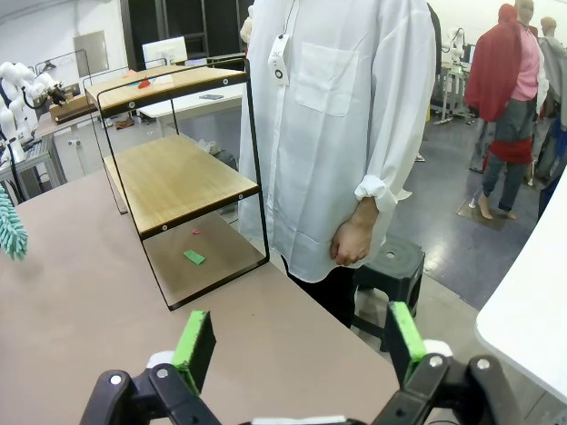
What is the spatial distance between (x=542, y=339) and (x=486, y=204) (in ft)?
6.81

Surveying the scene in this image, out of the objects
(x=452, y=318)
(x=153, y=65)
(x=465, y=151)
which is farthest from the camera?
(x=153, y=65)

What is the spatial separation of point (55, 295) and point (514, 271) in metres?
0.93

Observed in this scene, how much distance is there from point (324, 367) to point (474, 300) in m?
1.50

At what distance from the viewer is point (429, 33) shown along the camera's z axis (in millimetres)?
459

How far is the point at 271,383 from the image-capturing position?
401 mm

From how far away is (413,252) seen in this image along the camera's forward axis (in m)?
1.28

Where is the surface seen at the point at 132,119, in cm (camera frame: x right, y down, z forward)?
(-258.0, -160.3, 503.1)

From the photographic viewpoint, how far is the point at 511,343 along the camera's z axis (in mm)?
400

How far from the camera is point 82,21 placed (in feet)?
13.35

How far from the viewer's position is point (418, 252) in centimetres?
128.1

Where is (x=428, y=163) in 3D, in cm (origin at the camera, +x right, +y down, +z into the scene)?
(141.9, -48.4, 297.3)

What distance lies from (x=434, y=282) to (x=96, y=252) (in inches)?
63.74

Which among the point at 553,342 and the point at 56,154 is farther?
the point at 56,154

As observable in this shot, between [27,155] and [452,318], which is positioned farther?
[27,155]

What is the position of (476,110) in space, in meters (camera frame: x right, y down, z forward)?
(1.290, -0.694, 1.854)

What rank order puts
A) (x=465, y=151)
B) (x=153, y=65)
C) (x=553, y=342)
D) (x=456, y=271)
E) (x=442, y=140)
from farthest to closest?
(x=153, y=65)
(x=442, y=140)
(x=465, y=151)
(x=456, y=271)
(x=553, y=342)

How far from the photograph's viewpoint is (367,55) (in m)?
0.52

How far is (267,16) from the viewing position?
638 millimetres

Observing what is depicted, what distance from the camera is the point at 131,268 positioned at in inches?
24.11

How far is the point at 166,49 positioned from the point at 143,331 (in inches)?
202.08

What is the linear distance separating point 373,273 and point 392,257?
0.11 m

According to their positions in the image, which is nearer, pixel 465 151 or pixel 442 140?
pixel 465 151
